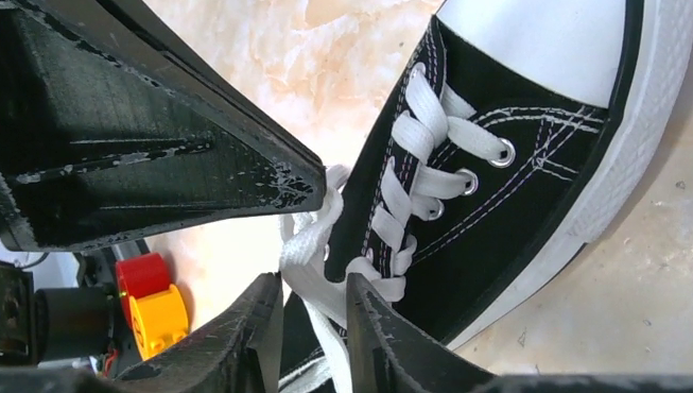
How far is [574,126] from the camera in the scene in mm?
136

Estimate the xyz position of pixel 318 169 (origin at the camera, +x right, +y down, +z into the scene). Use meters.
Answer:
(-0.008, -0.008, 0.132)

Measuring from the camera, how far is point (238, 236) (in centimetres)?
30.1

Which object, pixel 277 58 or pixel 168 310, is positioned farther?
pixel 168 310

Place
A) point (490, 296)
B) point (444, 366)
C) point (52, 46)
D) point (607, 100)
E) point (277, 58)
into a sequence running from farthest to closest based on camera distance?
point (277, 58) > point (490, 296) > point (607, 100) > point (52, 46) > point (444, 366)

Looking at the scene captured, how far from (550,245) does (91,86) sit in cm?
13.8

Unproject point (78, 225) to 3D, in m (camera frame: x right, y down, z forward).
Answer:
(-0.076, 0.008, 0.125)

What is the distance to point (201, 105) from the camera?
0.368ft

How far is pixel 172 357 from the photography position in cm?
7.9

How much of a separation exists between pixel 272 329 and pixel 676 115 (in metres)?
0.138

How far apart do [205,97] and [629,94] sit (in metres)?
0.114

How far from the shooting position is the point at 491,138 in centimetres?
14.7

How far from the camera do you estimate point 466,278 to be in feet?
0.526

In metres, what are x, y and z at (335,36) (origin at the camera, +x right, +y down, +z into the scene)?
(-0.006, -0.087, 0.255)

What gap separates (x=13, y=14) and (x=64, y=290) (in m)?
0.350

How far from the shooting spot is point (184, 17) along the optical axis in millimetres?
382

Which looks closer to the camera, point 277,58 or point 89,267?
point 277,58

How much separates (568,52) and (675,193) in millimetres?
56

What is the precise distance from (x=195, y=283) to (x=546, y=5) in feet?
0.932

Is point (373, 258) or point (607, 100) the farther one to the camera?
point (373, 258)

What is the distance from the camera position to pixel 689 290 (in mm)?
139

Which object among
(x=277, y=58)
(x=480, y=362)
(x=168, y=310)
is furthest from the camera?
(x=168, y=310)

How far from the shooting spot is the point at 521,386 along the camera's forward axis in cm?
3.3
